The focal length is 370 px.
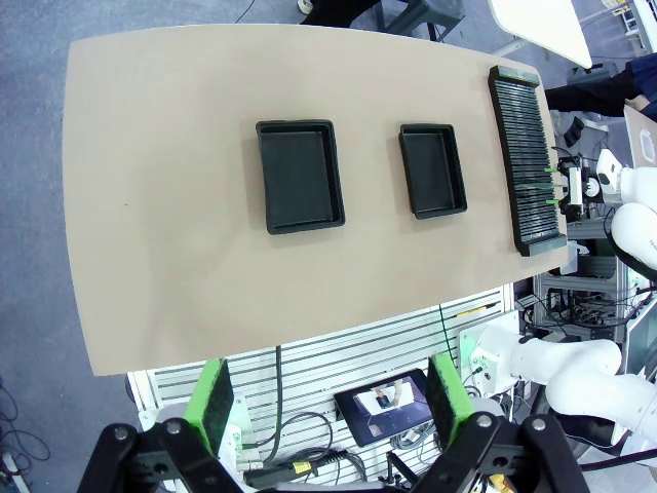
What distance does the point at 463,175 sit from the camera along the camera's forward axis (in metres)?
0.78

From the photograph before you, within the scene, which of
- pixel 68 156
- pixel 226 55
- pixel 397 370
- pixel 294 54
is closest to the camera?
pixel 68 156

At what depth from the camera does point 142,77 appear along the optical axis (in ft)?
1.75

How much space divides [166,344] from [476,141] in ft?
2.55

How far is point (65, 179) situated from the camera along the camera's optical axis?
0.49 meters

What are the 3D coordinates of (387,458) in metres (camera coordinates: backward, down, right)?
(-0.818, 0.519, 0.148)

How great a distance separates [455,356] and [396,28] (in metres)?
1.49

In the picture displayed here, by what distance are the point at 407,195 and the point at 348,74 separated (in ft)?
0.88

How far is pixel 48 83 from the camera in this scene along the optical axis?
112.1cm

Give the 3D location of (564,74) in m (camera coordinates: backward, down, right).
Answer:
(-2.429, -1.500, 2.000)

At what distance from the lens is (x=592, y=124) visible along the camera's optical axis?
241.8cm

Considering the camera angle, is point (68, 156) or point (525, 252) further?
point (525, 252)

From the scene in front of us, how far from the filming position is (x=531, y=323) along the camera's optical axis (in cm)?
207.1

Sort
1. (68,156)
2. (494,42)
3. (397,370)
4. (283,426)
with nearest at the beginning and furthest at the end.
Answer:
(68,156) → (283,426) → (397,370) → (494,42)

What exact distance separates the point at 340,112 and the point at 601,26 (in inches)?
168.15

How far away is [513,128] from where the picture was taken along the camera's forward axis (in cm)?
81.5

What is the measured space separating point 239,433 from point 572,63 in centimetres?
363.6

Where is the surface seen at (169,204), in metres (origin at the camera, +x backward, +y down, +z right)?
(-0.563, -0.076, -0.259)

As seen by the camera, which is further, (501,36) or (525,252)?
(501,36)

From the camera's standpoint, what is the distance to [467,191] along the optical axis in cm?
78.2

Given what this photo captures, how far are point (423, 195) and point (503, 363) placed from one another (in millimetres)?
512

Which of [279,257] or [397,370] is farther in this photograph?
[397,370]

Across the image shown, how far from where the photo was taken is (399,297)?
2.368ft
